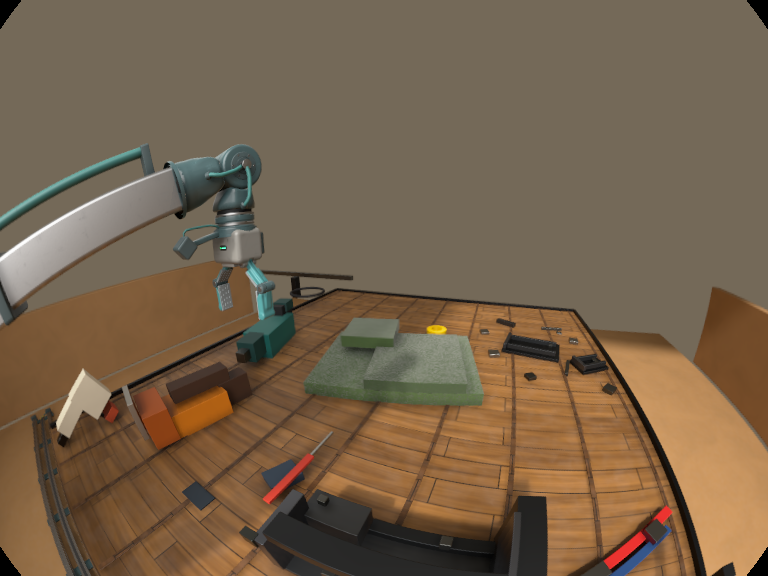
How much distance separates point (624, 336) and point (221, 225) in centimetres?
413.7

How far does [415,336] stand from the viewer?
1.205 m

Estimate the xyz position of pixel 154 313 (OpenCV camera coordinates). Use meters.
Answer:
(-2.669, 0.297, 2.468)

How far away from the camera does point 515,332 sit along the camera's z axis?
140.5cm

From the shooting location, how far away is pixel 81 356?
156.1cm

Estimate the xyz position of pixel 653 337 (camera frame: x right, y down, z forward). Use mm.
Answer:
(3631, 667, 2466)

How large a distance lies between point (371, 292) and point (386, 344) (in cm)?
115.5

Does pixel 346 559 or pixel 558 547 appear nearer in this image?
pixel 346 559

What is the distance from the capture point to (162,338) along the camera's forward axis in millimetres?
2570

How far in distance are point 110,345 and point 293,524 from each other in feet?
10.638

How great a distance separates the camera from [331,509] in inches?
15.72

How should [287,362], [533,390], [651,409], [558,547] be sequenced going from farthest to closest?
1. [651,409]
2. [287,362]
3. [533,390]
4. [558,547]

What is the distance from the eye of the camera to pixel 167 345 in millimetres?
2634

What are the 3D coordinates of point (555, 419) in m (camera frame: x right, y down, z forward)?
(0.551, 0.422, 0.709)

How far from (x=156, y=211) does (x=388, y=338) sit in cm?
94.5

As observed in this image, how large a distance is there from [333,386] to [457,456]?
471mm

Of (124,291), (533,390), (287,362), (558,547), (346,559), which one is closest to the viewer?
(346,559)

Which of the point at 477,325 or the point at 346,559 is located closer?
the point at 346,559

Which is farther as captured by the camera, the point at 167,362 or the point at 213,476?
the point at 167,362

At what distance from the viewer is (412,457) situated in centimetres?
64.2

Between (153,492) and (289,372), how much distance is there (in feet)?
2.377

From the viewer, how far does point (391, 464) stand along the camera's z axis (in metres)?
0.620

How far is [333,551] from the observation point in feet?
0.822
